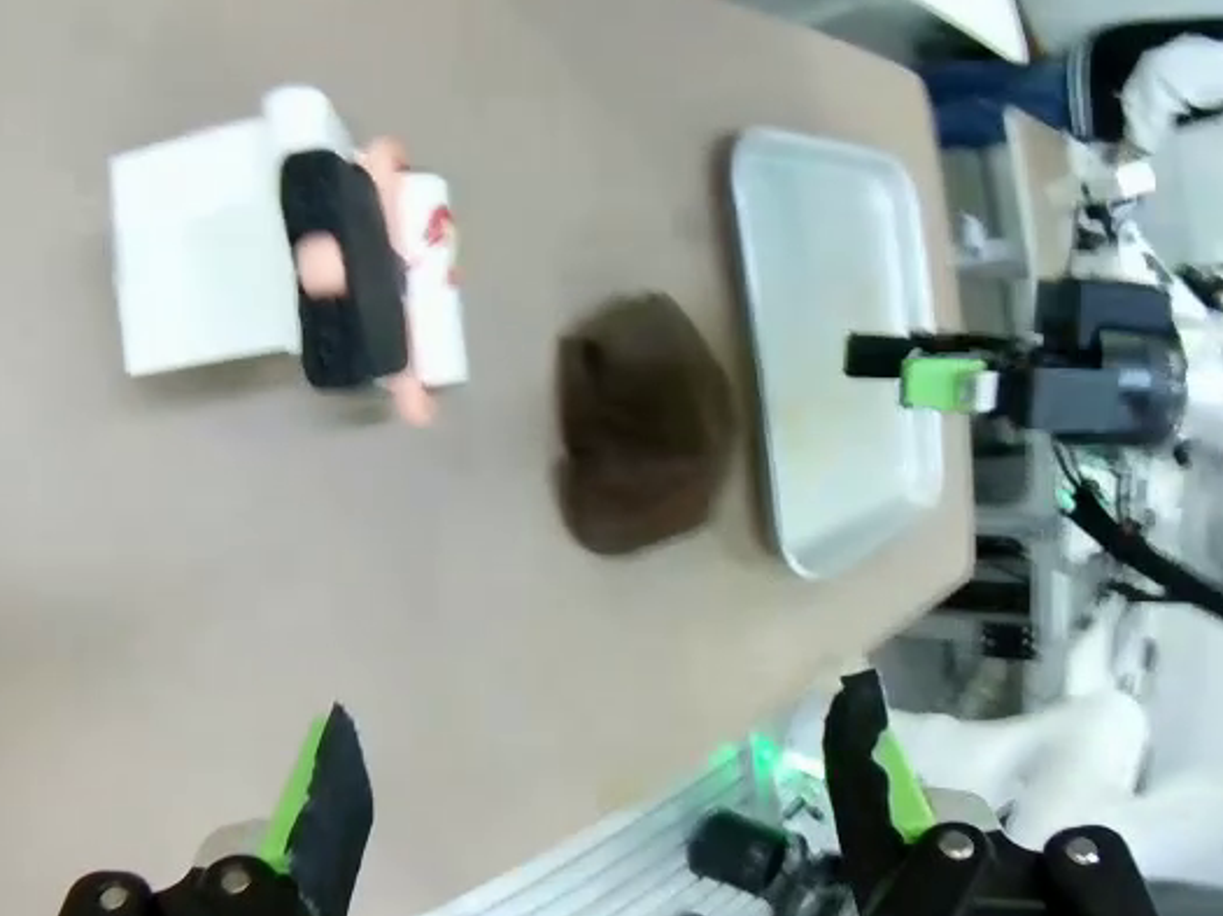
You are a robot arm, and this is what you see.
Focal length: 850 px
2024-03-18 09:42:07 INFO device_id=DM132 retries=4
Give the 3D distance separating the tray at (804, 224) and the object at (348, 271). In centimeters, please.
53.4 cm.

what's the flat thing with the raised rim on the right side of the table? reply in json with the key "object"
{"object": "metal tray"}

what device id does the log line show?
the device id in the log line is DM132.

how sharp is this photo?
it's pretty blurry, especially the things on the table.

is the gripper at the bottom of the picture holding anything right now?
no, it's empty

